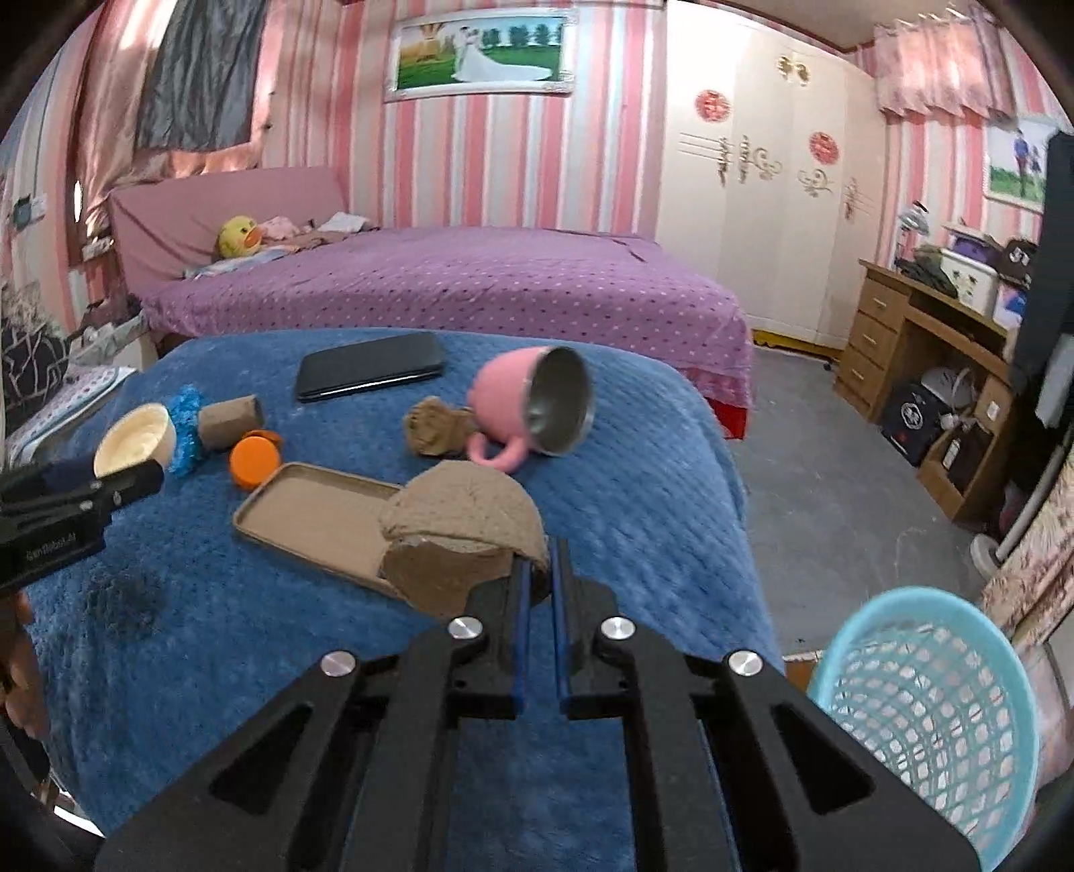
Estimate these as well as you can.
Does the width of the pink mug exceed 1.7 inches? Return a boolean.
True
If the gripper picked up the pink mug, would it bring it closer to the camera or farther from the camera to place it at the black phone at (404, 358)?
farther
